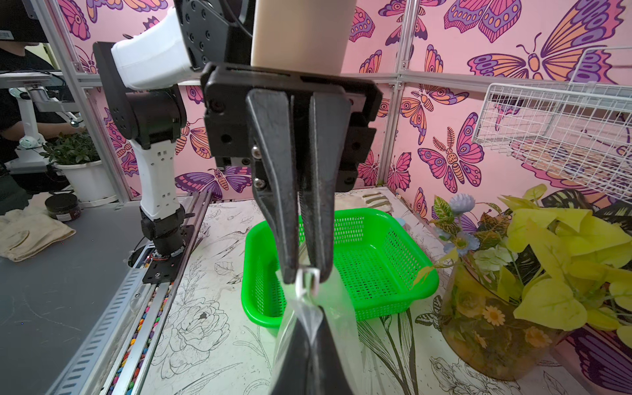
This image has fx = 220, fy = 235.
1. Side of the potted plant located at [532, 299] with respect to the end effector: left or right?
right
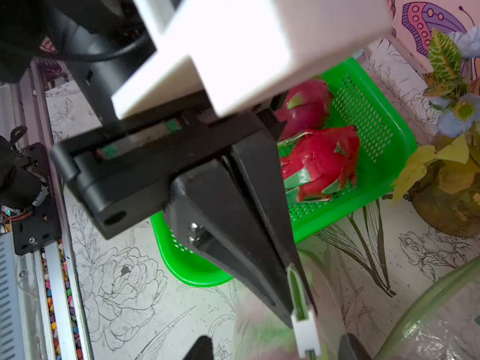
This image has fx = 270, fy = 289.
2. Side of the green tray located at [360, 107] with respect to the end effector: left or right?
right
